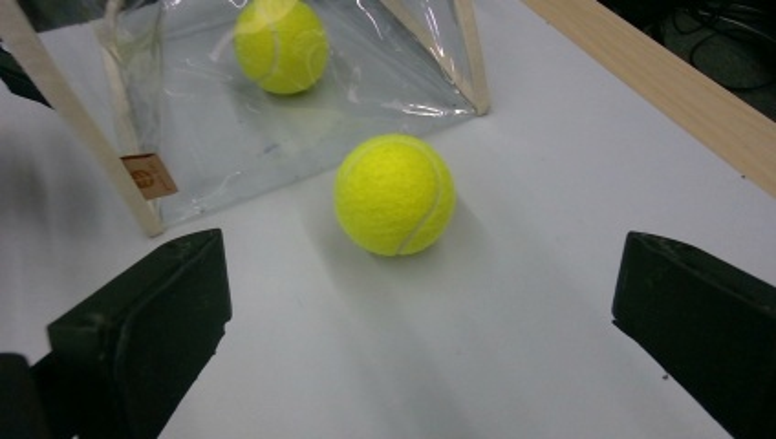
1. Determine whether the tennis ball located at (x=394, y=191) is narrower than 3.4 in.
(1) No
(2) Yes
2
